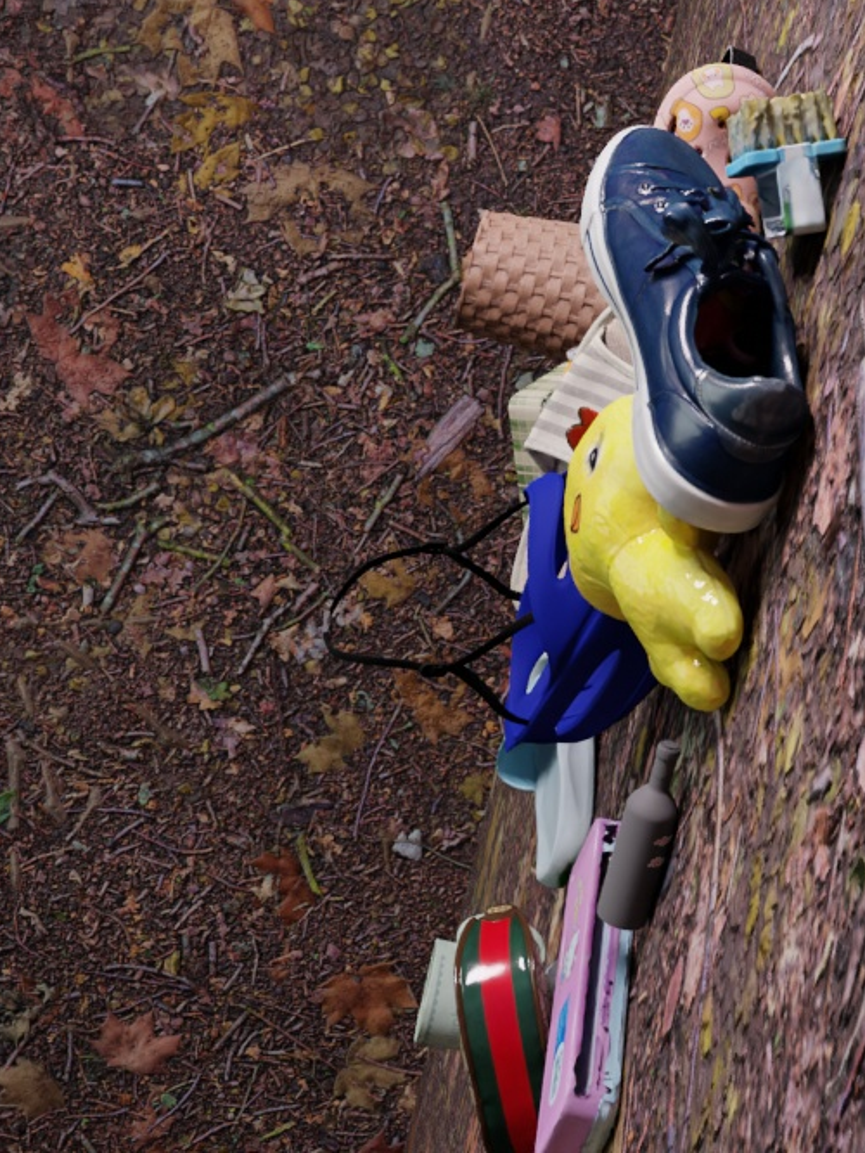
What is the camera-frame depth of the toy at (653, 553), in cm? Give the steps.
Edges: (567, 434), (729, 697)
Real size across the view: about 16.9 cm
Size in the image = sqrt((729 - 567)^2 + (697 - 434)^2) = 309 px
Focal length: about 1590 px
Distance = focal length * real size / size in the image = 1590 * 16.9 / 309 = 87.0 cm
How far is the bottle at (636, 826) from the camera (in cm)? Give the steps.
Edges: (667, 740), (622, 929)
Real size across the view: about 11.0 cm
Size in the image = sqrt((667 - 622)^2 + (929 - 740)^2) = 194 px
Distance = focal length * real size / size in the image = 1590 * 11.0 / 194 = 90.2 cm
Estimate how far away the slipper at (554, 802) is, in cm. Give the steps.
Edges: (547, 742), (547, 887)
Real size across the view: about 12.6 cm
Size in the image = 887 - 742 = 145 px
Distance = focal length * real size / size in the image = 1590 * 12.6 / 145 = 138.2 cm
